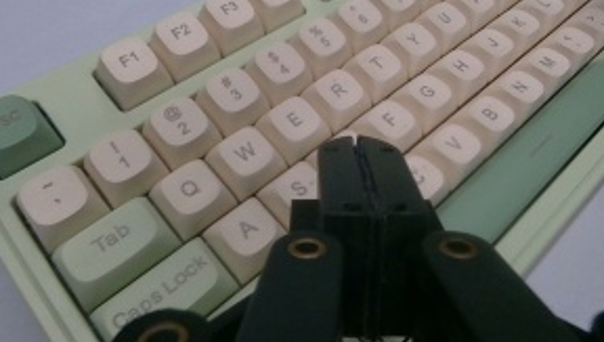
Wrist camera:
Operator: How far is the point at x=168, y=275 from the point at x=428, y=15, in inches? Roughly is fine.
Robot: 5in
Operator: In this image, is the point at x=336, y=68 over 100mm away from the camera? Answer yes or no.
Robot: yes
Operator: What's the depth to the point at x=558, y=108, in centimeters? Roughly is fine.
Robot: 15cm
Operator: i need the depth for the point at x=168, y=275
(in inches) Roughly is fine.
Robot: 4in
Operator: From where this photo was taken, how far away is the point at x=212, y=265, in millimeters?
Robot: 115mm
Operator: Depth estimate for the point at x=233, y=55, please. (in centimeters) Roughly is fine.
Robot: 15cm
